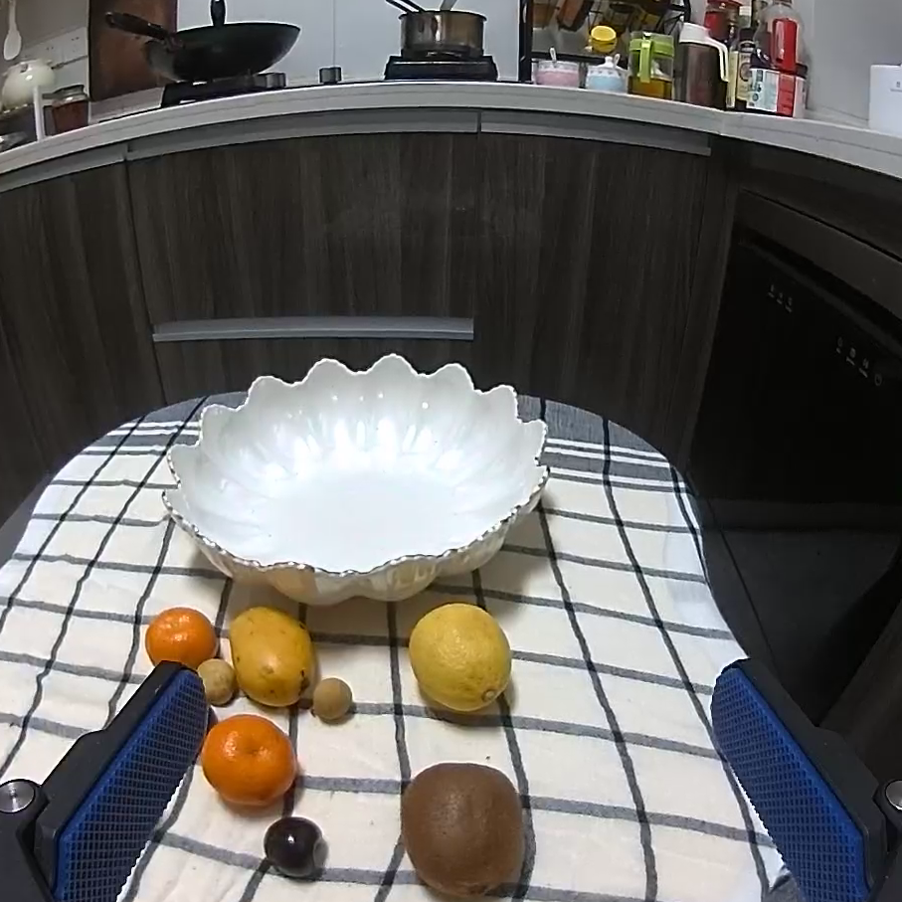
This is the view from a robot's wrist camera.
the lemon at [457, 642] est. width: 5.2 centimetres
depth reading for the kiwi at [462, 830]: 22.5 centimetres
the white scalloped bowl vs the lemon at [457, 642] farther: the white scalloped bowl
